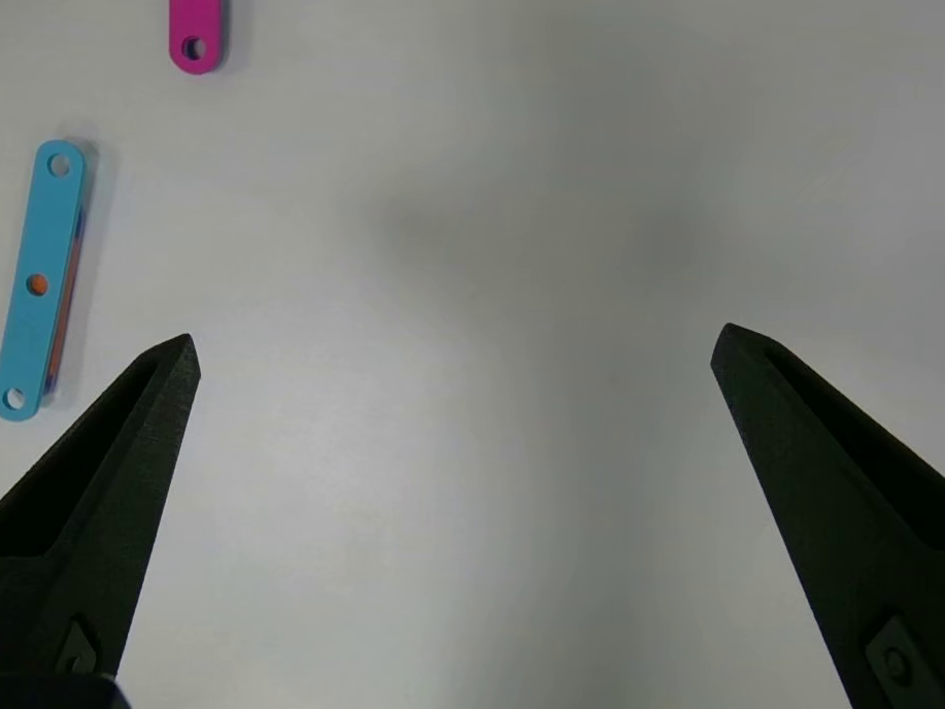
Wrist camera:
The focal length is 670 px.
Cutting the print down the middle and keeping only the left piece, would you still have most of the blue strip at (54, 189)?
yes

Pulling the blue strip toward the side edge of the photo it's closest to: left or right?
left

